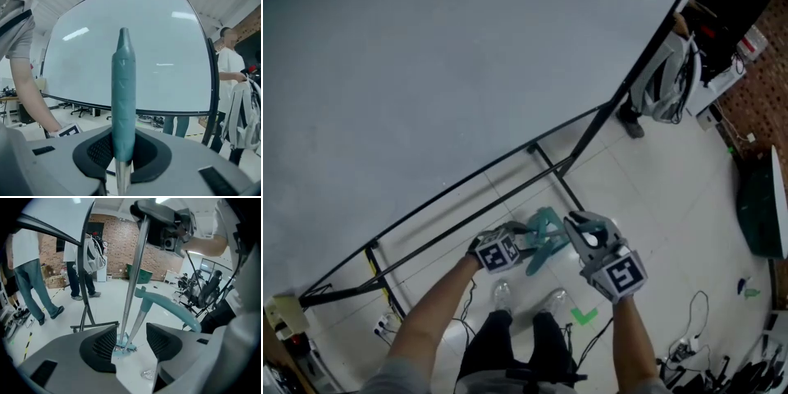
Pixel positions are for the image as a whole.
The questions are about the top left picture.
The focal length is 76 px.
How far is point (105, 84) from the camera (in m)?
0.305
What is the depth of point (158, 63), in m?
0.254
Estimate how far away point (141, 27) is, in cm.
26.2
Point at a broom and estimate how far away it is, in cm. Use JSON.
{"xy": [123, 96], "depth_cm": 6.8}
